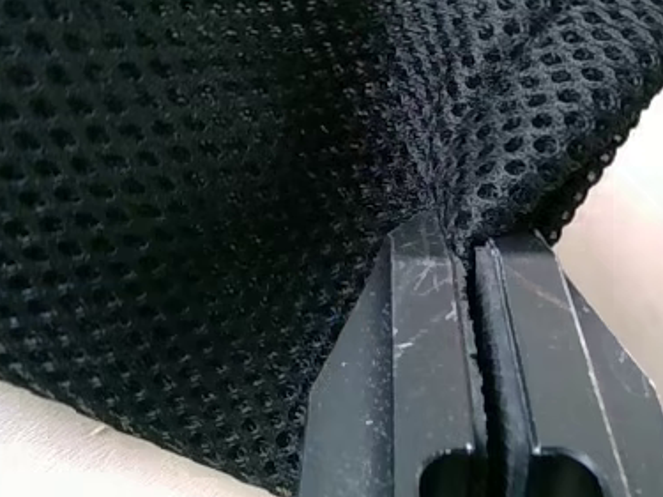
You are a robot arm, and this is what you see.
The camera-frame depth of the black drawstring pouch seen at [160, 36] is 9 cm.
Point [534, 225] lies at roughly 8 cm from the camera.
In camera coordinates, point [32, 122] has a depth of 8 cm.
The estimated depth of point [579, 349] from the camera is 6 cm.
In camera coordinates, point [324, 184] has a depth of 11 cm.
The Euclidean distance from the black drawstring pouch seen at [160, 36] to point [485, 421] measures 6 cm.
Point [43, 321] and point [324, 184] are 4 cm apart.
